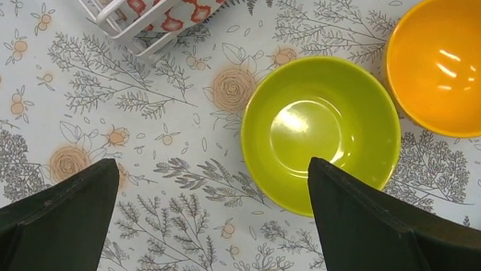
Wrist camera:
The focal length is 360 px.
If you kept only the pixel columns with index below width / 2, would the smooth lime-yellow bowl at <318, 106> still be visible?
No.
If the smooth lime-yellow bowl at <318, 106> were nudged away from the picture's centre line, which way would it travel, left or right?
Right.
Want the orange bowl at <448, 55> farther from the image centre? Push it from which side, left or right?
Left.
